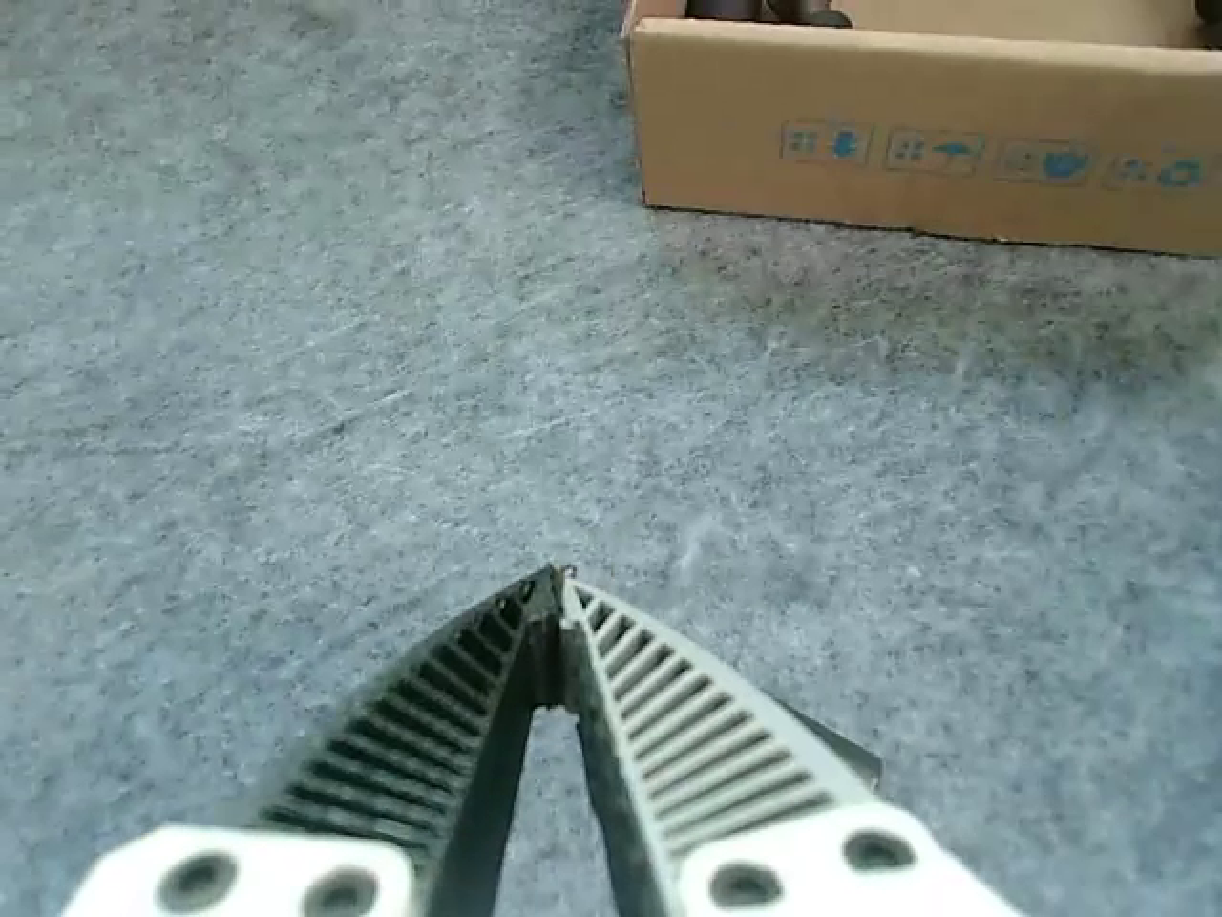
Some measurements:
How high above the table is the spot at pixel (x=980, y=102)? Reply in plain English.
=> Relative to the table, the height of the spot at pixel (x=980, y=102) is 38 millimeters.
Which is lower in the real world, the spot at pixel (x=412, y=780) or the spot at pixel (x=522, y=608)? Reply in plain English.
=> The one that's lower is the spot at pixel (x=522, y=608).
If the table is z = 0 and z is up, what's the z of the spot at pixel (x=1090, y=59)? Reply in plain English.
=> Relative to the table, the height of the spot at pixel (x=1090, y=59) is 49 millimeters.
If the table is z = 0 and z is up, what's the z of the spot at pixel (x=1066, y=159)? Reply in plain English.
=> Measured up from the table, the spot at pixel (x=1066, y=159) is at 25 millimeters.
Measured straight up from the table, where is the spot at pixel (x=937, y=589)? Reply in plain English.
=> Measured up from the table, the spot at pixel (x=937, y=589) is at 0 millimeters.
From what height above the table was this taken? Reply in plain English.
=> The camera is 170 millimeters above the table.
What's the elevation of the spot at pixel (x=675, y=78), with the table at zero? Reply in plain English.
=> Relative to the table, the height of the spot at pixel (x=675, y=78) is 40 millimeters.
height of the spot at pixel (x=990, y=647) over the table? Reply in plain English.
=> The spot at pixel (x=990, y=647) is 0 millimeters above the table.
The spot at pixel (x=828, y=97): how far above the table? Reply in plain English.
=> Measured up from the table, the spot at pixel (x=828, y=97) is at 37 millimeters.
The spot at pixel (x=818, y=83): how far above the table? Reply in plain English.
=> Measured up from the table, the spot at pixel (x=818, y=83) is at 41 millimeters.
